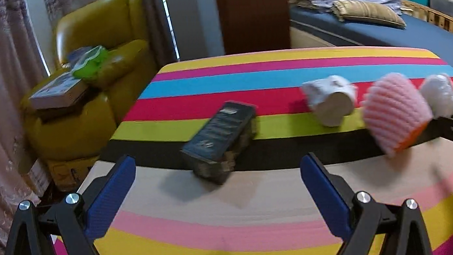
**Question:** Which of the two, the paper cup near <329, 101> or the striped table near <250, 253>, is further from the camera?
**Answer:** The paper cup is farther.

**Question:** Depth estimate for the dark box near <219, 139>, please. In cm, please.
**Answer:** Its depth is about 18.6 centimetres.

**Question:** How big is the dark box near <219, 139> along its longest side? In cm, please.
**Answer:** close to 9.5 centimetres

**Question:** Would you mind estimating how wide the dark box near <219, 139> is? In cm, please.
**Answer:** About 4.7 centimetres across.

